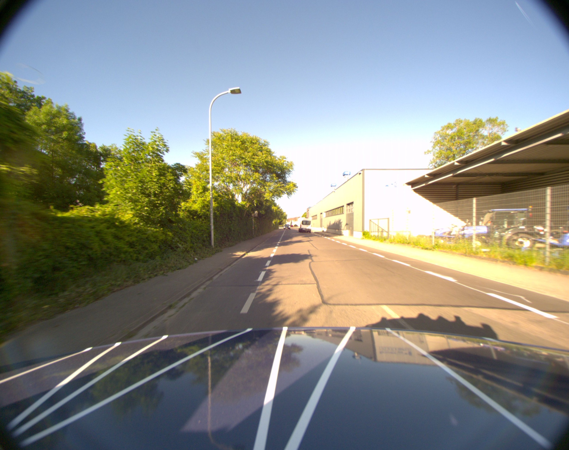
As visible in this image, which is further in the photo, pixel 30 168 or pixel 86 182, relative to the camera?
pixel 86 182

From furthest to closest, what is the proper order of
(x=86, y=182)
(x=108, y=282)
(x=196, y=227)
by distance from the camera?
1. (x=86, y=182)
2. (x=196, y=227)
3. (x=108, y=282)

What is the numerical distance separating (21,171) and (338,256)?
9134 millimetres

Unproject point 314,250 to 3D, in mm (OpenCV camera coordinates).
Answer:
(1697, 1356, 11784)

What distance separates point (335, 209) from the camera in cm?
3426

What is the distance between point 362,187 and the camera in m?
20.9

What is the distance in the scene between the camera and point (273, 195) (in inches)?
626

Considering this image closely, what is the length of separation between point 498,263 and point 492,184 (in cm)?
1346

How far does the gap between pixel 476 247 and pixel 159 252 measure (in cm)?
1287

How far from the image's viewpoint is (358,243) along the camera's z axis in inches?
662

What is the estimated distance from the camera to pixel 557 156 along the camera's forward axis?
10.7m

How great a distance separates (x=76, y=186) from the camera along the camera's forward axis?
93.2 feet

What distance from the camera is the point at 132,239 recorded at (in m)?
6.19

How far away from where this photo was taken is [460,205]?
16.5m

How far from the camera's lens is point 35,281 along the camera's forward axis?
137 inches

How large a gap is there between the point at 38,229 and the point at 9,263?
996 mm

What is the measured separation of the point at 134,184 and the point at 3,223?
5341 mm

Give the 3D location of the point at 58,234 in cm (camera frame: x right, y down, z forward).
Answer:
(-470, 16, 415)

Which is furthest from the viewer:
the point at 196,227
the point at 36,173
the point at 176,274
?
the point at 196,227

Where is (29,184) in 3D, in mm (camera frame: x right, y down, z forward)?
(-4545, -750, 3553)

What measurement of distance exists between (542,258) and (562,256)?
0.93m

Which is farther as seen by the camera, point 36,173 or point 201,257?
point 201,257

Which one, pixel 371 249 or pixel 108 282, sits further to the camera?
pixel 371 249
